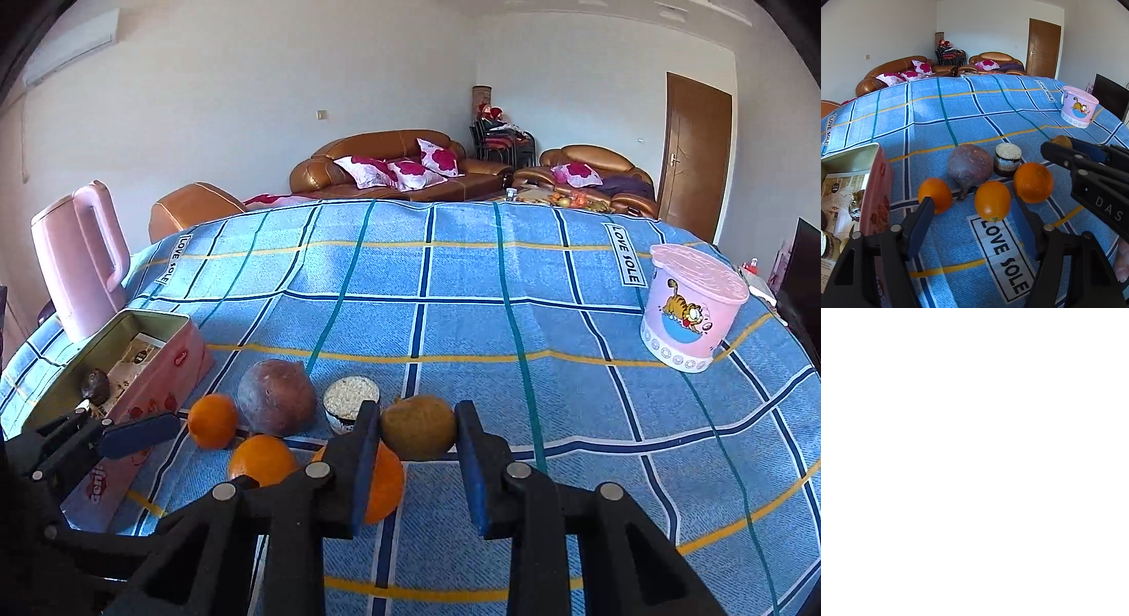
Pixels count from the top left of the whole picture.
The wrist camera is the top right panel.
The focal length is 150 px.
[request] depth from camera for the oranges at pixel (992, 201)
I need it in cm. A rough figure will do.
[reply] 12
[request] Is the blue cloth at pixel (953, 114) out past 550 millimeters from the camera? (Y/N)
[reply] N.
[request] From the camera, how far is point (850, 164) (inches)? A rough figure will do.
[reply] 6
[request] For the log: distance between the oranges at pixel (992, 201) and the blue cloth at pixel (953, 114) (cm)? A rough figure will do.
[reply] 21
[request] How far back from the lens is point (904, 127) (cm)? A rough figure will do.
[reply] 25
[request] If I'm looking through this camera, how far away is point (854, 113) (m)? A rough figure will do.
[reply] 0.25
